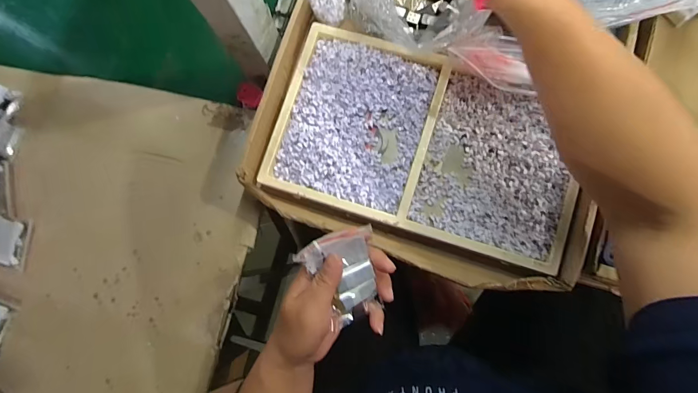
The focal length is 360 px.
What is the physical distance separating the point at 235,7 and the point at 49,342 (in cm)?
45.0

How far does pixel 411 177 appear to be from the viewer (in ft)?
1.249

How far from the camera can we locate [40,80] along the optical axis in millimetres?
463

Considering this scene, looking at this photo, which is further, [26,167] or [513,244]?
[26,167]

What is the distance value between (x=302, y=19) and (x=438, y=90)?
0.566 feet

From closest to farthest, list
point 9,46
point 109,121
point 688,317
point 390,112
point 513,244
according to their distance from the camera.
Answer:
point 688,317 < point 513,244 < point 390,112 < point 109,121 < point 9,46

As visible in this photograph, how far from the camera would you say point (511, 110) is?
387mm

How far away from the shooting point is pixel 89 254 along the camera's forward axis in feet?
1.438

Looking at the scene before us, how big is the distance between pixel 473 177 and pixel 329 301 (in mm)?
209

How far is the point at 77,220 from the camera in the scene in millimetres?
439

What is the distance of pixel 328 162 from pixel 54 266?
36.3 cm

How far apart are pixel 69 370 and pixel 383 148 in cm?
46.2

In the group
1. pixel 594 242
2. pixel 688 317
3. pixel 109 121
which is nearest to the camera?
pixel 688 317

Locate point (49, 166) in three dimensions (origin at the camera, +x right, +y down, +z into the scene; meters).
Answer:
(-0.376, -0.038, 0.449)

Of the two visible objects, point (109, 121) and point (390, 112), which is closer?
point (390, 112)

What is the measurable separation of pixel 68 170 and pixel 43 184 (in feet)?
0.134

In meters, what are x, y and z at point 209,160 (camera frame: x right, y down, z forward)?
(-0.171, -0.044, 0.437)

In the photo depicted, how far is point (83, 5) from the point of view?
19.72 inches

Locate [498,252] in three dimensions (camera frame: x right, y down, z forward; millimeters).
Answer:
(152, 57, 362)

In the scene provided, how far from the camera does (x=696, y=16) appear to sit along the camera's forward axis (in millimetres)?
394

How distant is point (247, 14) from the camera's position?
32.4cm

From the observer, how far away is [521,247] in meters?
0.366
